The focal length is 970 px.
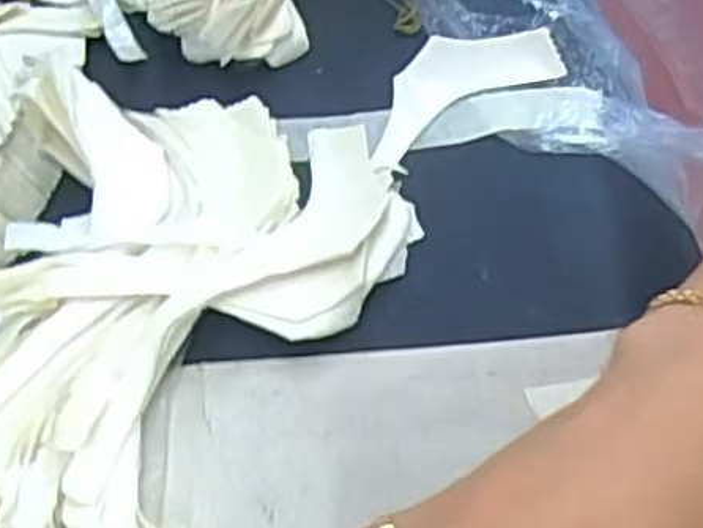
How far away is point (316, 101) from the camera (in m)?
0.44

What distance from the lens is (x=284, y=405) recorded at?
36.2 cm

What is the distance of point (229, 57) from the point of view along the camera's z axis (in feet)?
1.42

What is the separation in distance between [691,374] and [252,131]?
0.21m

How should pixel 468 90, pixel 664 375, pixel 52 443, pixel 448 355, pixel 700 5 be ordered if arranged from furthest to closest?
pixel 700 5, pixel 468 90, pixel 448 355, pixel 52 443, pixel 664 375

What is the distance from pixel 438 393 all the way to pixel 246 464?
7.2cm

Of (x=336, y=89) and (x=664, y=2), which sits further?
(x=664, y=2)

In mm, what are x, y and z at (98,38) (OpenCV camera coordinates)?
(-119, -106, 457)

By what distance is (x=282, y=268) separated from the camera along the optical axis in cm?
37.1

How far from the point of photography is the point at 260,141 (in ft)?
1.34

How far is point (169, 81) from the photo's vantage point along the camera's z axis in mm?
441

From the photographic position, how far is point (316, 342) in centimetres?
36.8

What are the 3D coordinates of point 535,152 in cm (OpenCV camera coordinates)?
(7.9, -4.8, 41.1)

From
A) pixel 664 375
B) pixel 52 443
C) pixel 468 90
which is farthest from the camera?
pixel 468 90

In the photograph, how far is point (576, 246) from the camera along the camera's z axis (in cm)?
39.1

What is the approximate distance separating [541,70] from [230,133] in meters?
0.14

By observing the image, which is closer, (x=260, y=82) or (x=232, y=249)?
(x=232, y=249)

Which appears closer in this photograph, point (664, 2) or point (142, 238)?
point (142, 238)

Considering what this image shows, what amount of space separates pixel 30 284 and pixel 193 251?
0.189 ft

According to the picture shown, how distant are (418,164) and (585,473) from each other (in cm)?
18.5

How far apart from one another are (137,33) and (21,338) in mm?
166

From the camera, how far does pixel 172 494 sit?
0.35 m

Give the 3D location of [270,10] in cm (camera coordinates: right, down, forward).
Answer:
(-3.7, -11.4, 43.0)
